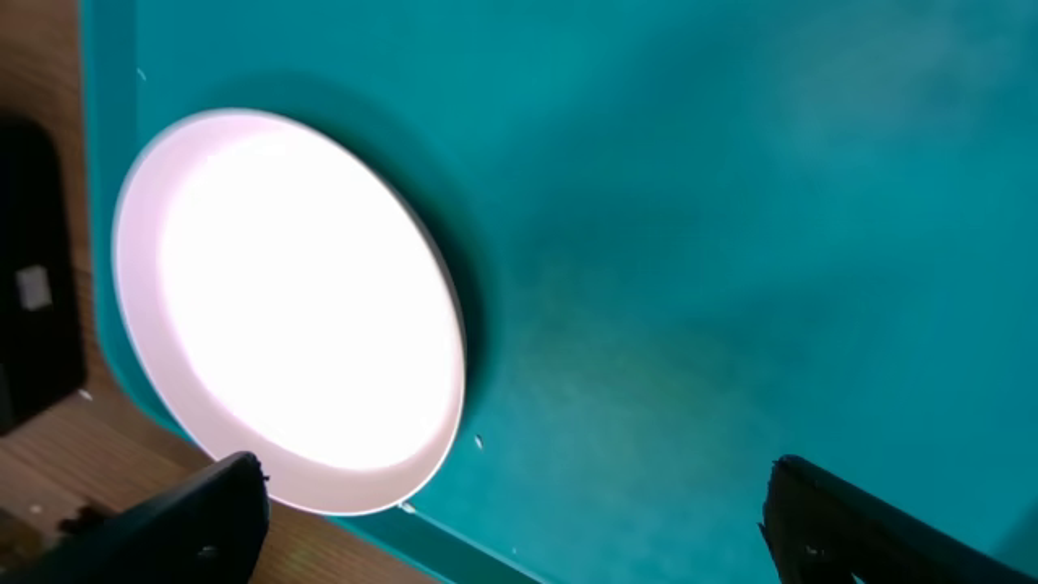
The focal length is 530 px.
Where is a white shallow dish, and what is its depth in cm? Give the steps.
Position in the image: (289, 307)
Edges: (154, 141), (425, 481)
Apparent span = √((425 - 154)² + (481 - 141)²) = 435 px
Real span ≈ 18.6 cm
Distance from the camera = focal length · real span / apparent span = 530 · 18.6 / 435 = 22.7 cm
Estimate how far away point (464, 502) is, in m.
0.25
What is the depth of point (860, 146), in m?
0.16
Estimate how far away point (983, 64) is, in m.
0.14
